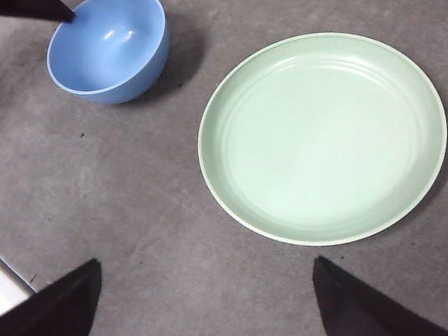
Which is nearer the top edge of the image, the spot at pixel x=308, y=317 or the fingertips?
The fingertips
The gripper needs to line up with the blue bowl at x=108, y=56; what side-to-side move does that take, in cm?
Left 11.7 cm
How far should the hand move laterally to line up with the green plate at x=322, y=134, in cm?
Right 10.4 cm
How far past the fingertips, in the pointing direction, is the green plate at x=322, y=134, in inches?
~9.0 in
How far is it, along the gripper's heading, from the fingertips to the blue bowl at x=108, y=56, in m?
~0.370 m
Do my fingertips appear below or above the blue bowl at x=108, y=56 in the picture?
Below
